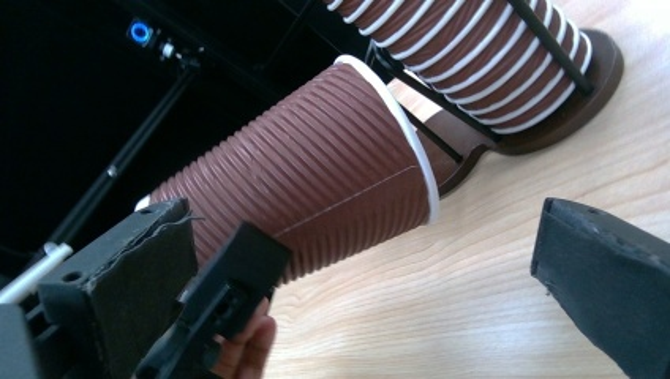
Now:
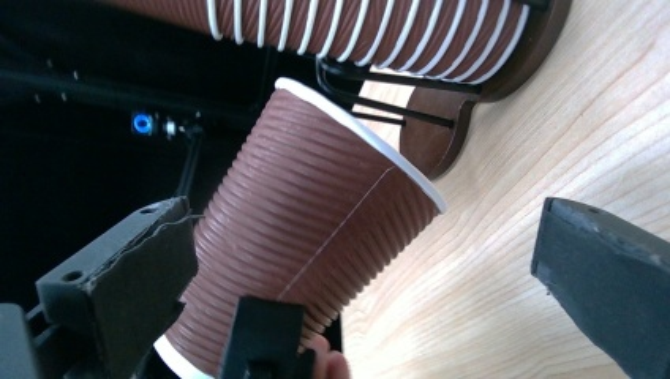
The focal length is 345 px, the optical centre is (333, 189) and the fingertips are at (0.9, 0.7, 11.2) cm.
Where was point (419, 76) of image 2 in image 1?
[454, 103]
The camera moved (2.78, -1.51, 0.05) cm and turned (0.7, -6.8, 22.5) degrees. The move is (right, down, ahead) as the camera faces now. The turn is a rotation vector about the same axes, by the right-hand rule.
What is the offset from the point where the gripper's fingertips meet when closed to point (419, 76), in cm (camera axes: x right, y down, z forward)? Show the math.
In image 1: (454, 103)
Lens distortion: small
With the camera's turn undone = (454, 103) rotated by (-0.7, 6.8, -22.5) degrees = (457, 54)
Shift in x = 457 - 419 = 38 px
Pixels from centre = 457 - 333 = 124 px
Depth = (focal length × move right - pixels from centre × move ahead) / shift = (345 × 2.78 - 124 × 0.05) / 38 = (959.1 - 6.2) / 38 = 952.9 / 38 = 25.1 cm
Right of the camera = (x - centre x) × depth / focal length = (419 - 333) × 25.1 / 345 = 6.3 cm
Down from the camera = (y - centre y) × depth / focal length = (76 - 189) × 25.1 / 345 = -8.2 cm
Offset = (right, down, depth) - fingertips = (6.3, -8.2, 25.1) - (0.9, 0.7, 11.2) = (5.4, -8.9, 13.9) cm
Between the fingers? no
